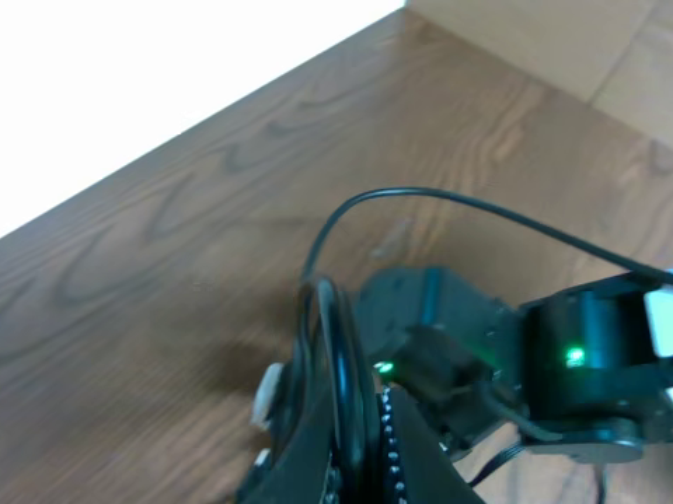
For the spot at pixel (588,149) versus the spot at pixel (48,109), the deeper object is the spot at pixel (588,149).
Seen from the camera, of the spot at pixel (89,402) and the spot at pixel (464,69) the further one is the spot at pixel (464,69).
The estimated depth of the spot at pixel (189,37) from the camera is fifty-four centimetres.
